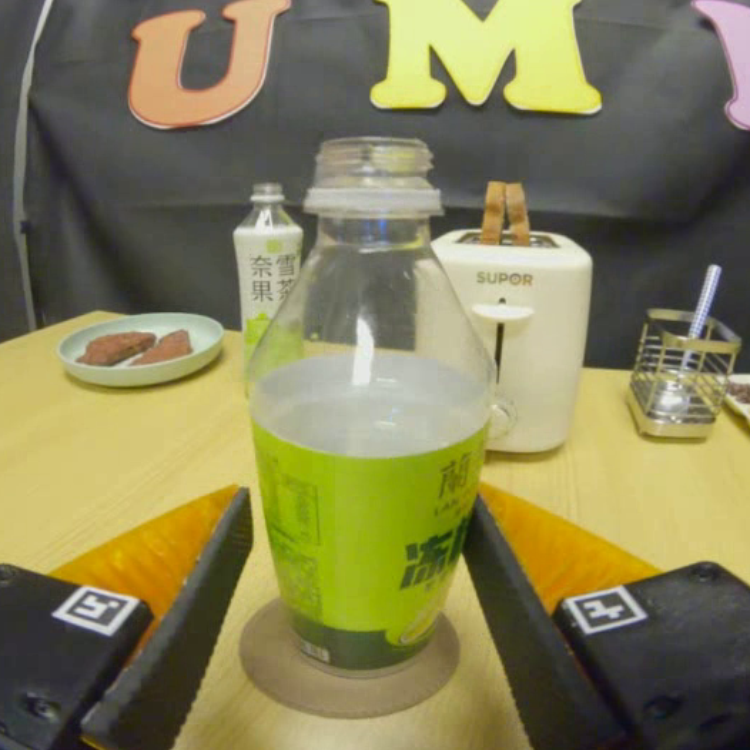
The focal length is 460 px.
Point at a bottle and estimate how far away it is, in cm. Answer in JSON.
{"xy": [368, 368], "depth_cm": 10.9}
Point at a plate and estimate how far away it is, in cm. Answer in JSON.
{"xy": [204, 328], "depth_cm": 58.1}
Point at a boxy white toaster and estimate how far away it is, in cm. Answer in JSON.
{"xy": [521, 283], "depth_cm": 28.7}
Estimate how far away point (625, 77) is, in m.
0.48
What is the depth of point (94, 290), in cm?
77.5
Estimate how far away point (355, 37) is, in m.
0.57
